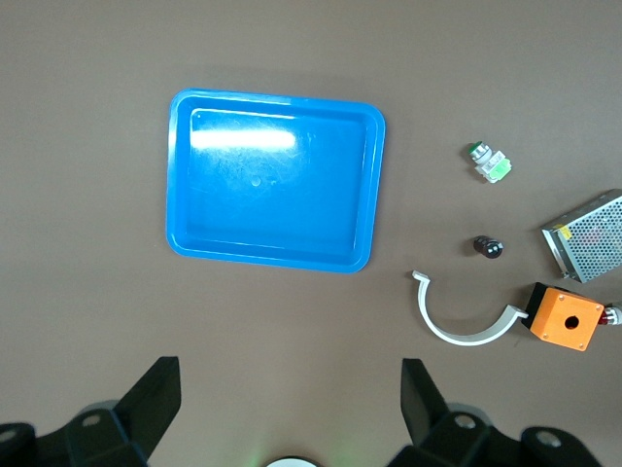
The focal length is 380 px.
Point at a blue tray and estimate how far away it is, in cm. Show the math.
Pixel: (275, 174)
Opposite edges: (168, 170), (377, 190)
Span in the image = sqrt((377 - 168)^2 + (190 - 170)^2) = 210 px
Physical span: about 33.3 cm
Depth = focal length * physical span / span in the image = 380 * 33.3 / 210 = 60.3 cm
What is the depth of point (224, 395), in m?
0.691
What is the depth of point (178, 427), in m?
0.708
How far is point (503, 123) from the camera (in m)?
0.584
